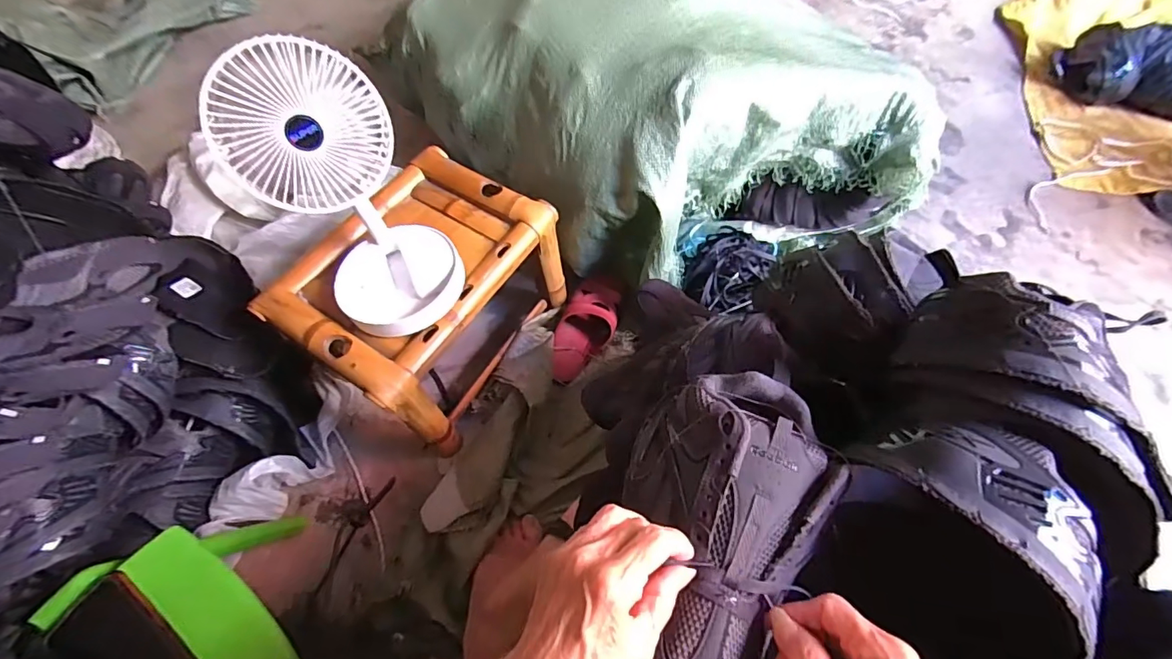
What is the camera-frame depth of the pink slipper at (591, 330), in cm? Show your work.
Opposite edges: (608, 281), (557, 383)
Physical span across the view ~ 20.2 cm
Apparent span = sqrt((608 - 557)**2 + (383 - 281)**2) = 114 px
Focal length ~ 490 px
Distance = focal length * physical span / apparent span = 490 * 20.2 / 114 = 86.8 cm
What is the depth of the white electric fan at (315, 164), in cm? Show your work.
Opposite edges: (231, 47), (451, 310)
Physical span across the view ~ 38.9 cm
Apparent span = sqrt((451 - 231)**2 + (310 - 47)**2) = 343 px
Distance = focal length * physical span / apparent span = 490 * 38.9 / 343 = 55.6 cm
